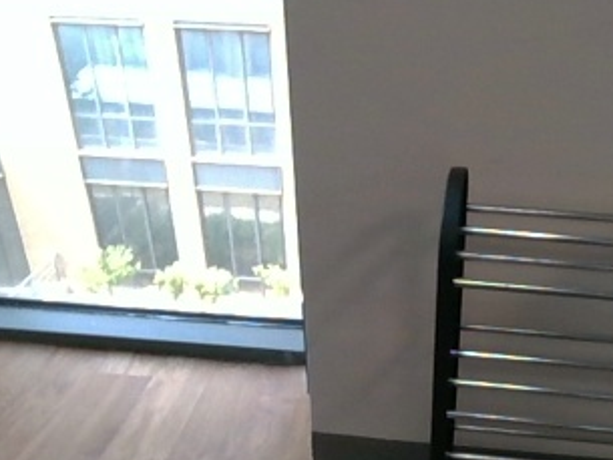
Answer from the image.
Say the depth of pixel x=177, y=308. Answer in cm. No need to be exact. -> around 163 cm
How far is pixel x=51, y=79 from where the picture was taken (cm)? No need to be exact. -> around 149 cm
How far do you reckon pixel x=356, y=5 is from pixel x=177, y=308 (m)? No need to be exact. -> around 0.95 m
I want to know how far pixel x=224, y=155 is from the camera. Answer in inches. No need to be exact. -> around 57 in
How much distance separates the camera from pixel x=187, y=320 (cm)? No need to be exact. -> around 159 cm
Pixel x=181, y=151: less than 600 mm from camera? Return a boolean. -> false
